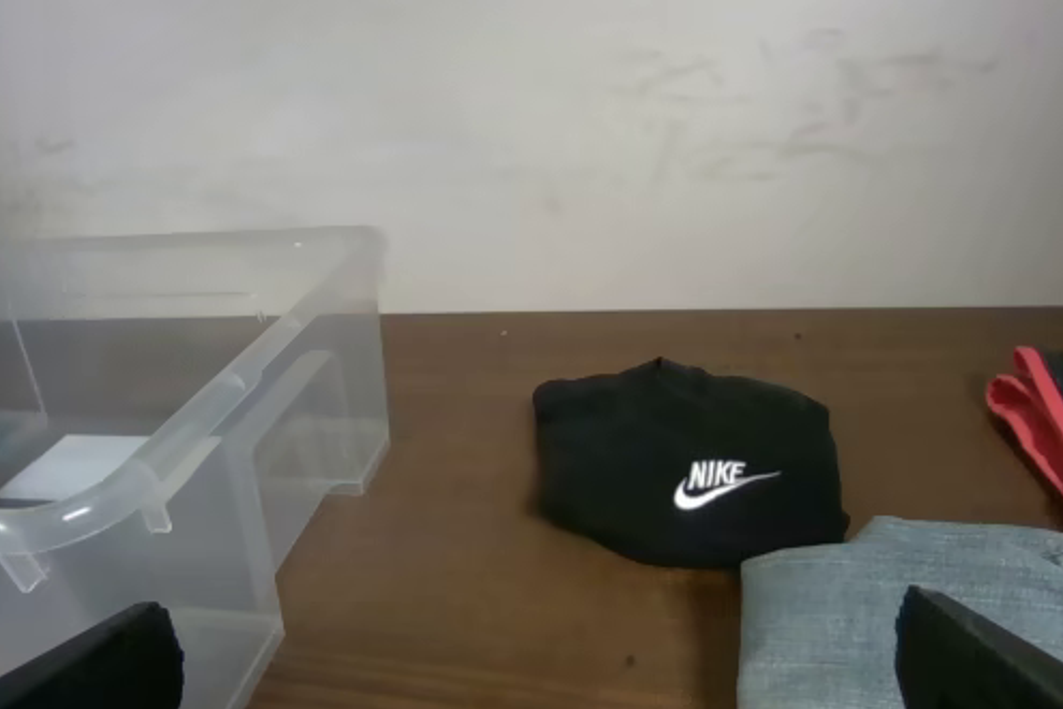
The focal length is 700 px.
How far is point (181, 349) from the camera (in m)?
0.438
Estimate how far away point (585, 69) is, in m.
0.514
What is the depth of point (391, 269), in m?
0.629
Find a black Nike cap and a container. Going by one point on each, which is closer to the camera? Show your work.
Black Nike cap: at (690, 465), depth ≈ 35.6 cm
Container: at (164, 357), depth ≈ 44.3 cm
Depths: 35.6 < 44.3
Answer: black Nike cap
